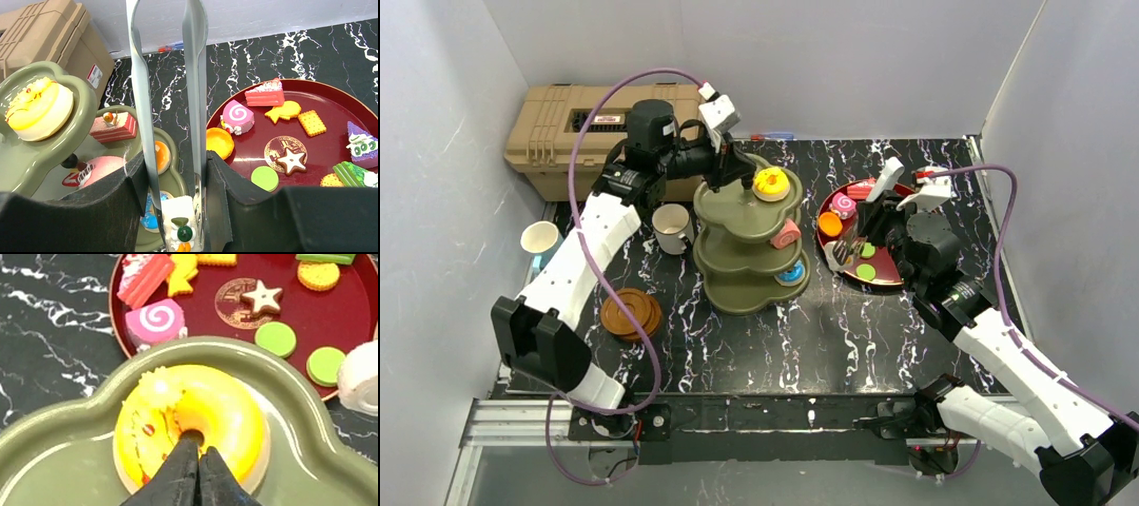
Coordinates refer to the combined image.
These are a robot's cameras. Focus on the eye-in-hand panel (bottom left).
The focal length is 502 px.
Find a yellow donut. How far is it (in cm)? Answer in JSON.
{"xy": [227, 420], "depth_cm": 20.8}
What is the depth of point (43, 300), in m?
0.573
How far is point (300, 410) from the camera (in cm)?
23.4
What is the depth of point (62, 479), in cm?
22.7
